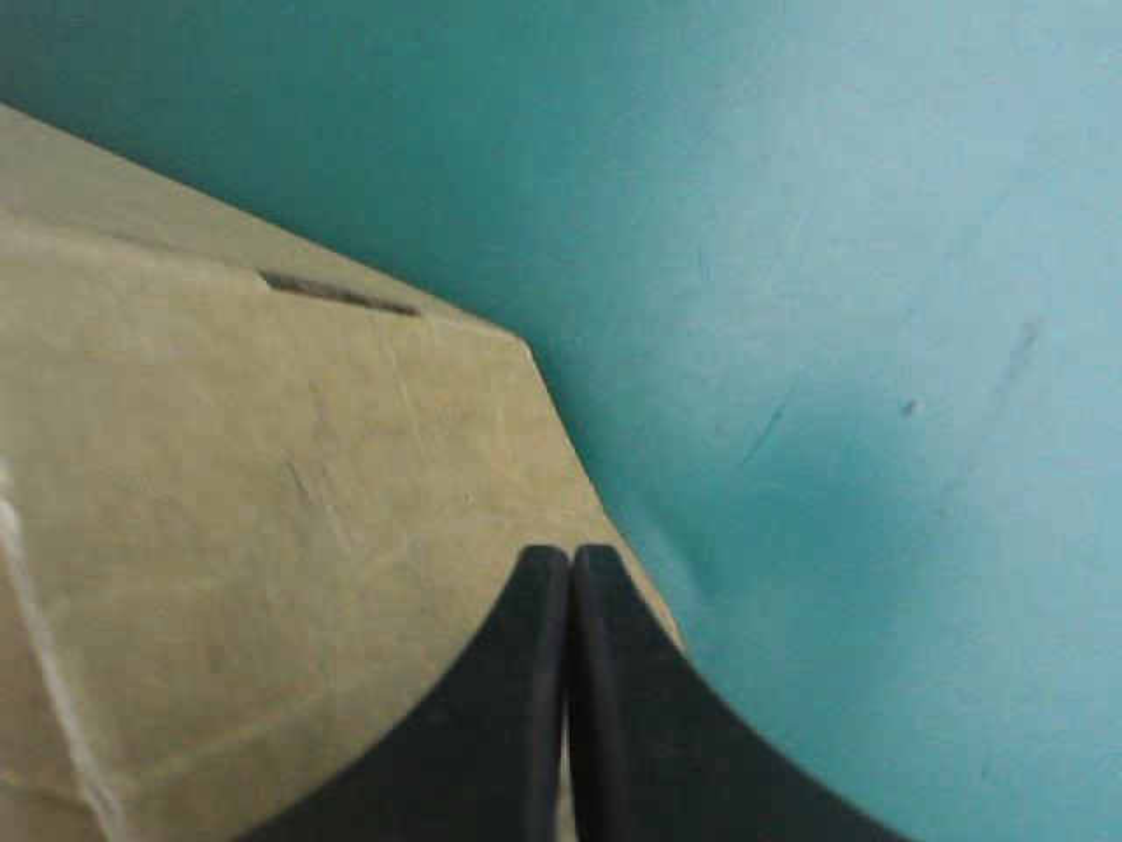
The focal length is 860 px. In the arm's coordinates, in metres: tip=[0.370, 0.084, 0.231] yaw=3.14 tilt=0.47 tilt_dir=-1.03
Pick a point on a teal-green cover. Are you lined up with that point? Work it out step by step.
Teal-green cover: pixel (844, 264)
Where the gripper would land: (687, 504)
Error right in the picture ≈ 0.046 m
Error up in the picture ≈ 0.076 m
Picture right, in the arm's axes = (cos(yaw), sin(yaw)) = (cos(3.14), sin(3.14)) = (-1.000, 0.002)
Picture up, in the arm's axes = (-sin(yaw), cos(yaw)) = (-0.002, -1.000)
Move = error right * picture right + error up * picture up = 0.046 * (-1.000, 0.002) + 0.076 * (-0.002, -1.000) = (-0.046, -0.076) m
Goal = tip + move = (0.370, 0.084) + (-0.046, -0.076) = (0.324, 0.008) m
Length of the move = sqrt((-0.046)^2 + (-0.076)^2) = 0.089 m
Lined up (within 0.02 m)? 0.089 >= 0.02, so no
